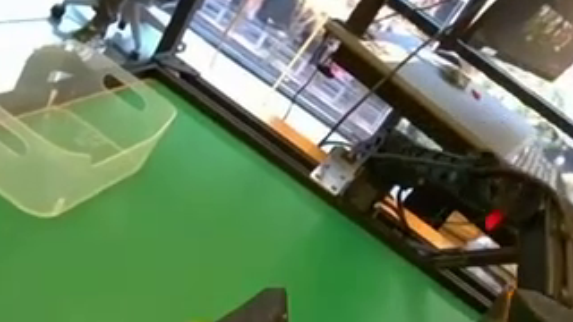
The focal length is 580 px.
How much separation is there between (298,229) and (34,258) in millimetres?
348

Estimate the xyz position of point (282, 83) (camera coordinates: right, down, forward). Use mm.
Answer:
(-19, -469, 3654)

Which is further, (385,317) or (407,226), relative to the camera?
(407,226)

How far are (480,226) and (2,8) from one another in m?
2.754

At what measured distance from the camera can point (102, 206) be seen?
1.939 feet

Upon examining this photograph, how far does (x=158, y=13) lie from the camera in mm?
3223

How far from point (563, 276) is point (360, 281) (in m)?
0.321

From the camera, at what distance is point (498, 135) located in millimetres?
1262

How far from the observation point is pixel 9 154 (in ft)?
1.686

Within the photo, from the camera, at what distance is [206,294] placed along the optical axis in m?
0.564

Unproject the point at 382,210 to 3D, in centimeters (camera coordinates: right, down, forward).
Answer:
(14.9, 7.7, 88.4)

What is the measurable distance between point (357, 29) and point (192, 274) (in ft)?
2.735

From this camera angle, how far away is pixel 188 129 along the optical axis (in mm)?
817

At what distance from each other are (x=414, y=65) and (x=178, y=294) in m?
0.918

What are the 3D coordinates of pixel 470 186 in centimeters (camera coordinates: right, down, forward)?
(18.4, 2.6, 57.0)

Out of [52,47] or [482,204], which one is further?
[52,47]

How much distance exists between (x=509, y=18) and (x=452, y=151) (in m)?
0.287

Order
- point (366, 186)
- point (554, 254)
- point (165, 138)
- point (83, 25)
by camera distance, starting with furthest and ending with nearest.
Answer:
point (83, 25) > point (366, 186) > point (165, 138) > point (554, 254)

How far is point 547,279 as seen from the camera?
0.437 metres

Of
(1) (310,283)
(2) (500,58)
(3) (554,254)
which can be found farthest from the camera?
(2) (500,58)

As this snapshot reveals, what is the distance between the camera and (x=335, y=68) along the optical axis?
1262 mm

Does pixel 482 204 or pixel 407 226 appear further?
pixel 407 226

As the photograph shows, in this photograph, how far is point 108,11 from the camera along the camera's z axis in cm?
296.0
